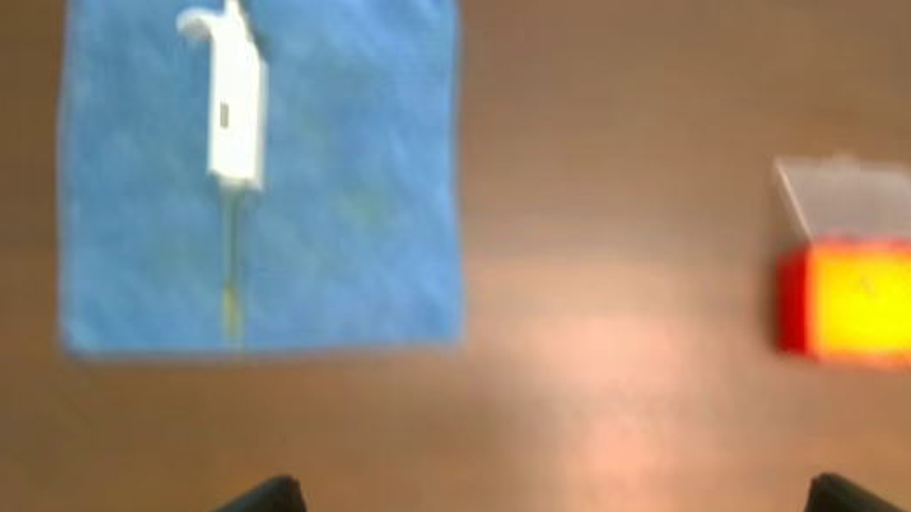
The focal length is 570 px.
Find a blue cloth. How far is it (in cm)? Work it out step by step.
Location: (343, 194)
Edges: (58, 171), (454, 165)
Apparent size = √((454 - 58)² + (171 - 165)²) = 396 px
Real size ≈ 30.3 cm
Depth = focal length · real size / apparent size = 570 · 30.3 / 396 = 43.6 cm
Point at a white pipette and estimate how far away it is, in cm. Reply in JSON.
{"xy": [236, 116], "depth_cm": 43.6}
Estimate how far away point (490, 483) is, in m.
0.447
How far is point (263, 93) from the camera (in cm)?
45.3
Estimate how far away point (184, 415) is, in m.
0.427
